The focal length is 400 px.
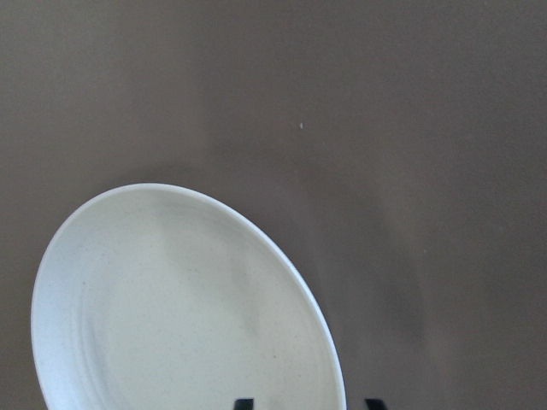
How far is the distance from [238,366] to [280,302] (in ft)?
0.156

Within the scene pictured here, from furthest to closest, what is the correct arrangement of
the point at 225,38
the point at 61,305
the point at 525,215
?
the point at 61,305 > the point at 225,38 > the point at 525,215

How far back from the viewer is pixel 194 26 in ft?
0.673

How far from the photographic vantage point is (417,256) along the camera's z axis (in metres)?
0.174

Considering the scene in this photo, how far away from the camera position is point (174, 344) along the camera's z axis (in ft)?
0.751

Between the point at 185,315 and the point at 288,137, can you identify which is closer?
the point at 288,137

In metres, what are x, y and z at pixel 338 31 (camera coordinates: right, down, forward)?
(0.029, -0.077, 0.177)

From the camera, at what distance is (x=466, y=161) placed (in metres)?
0.162

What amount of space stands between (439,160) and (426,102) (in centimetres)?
2.5

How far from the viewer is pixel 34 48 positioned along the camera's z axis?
9.95 inches

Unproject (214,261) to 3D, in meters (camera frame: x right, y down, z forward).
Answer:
(-0.032, 0.031, 0.210)

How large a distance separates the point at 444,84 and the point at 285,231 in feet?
0.316

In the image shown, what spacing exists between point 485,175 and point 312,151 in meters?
0.074

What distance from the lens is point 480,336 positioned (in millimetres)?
168

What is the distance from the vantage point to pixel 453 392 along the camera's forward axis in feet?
0.573

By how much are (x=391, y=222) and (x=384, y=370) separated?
0.070 m

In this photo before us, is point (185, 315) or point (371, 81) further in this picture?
point (185, 315)

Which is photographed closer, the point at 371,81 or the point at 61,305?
the point at 371,81

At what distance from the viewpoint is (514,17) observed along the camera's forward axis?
150mm

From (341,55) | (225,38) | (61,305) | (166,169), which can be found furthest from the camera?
(61,305)

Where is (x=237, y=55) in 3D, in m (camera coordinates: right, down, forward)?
(-0.019, -0.074, 0.197)

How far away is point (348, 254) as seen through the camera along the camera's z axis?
0.186 metres
